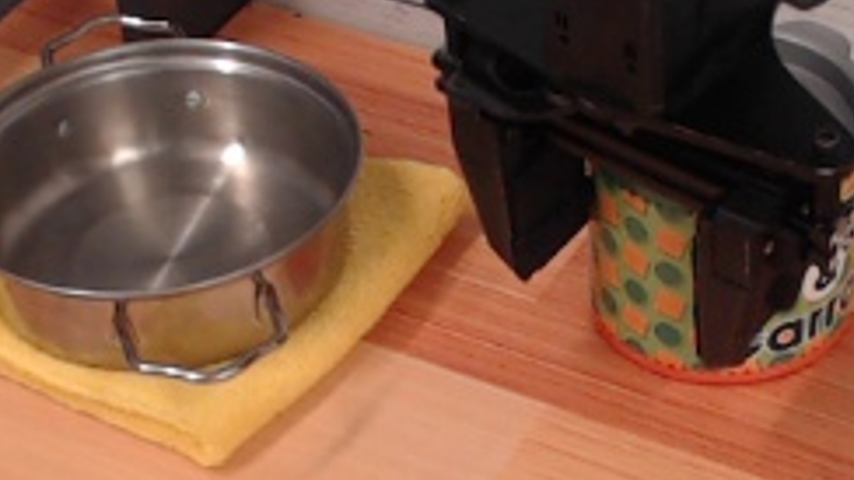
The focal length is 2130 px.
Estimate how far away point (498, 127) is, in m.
0.444
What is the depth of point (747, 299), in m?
0.432
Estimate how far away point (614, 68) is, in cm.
41.1
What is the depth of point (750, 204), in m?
0.419
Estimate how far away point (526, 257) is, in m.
0.479
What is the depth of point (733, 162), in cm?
43.2
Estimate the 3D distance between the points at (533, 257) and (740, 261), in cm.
7.2
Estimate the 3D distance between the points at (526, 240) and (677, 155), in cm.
5.3
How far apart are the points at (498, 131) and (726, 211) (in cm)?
5.6
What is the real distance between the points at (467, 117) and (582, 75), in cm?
3.8
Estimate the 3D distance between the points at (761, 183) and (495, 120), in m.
0.062
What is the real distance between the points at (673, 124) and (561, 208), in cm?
7.2
